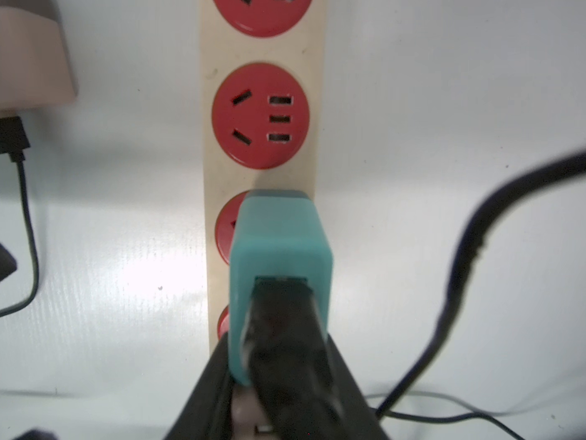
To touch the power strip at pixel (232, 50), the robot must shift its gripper 2cm to the left, 8cm up and 5cm forward.
